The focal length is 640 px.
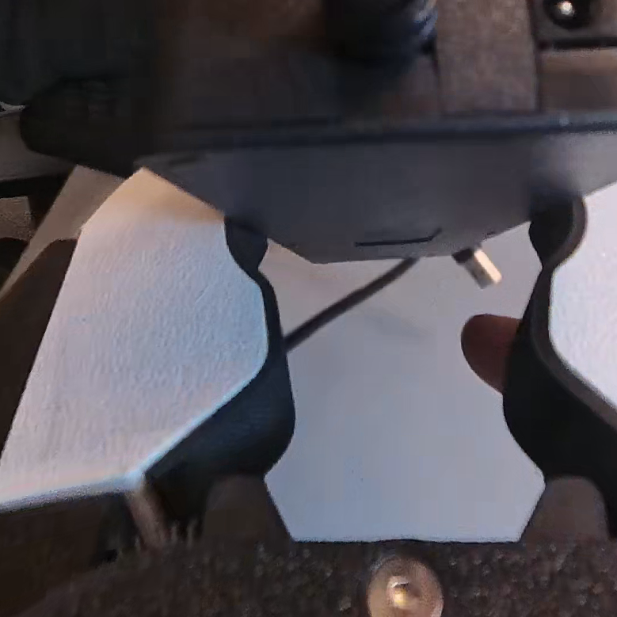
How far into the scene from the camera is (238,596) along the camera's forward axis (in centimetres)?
5.8

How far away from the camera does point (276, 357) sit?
0.260 ft

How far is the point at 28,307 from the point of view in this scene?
3.47 inches

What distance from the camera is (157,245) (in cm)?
9.4

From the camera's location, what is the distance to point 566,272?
8.2 cm
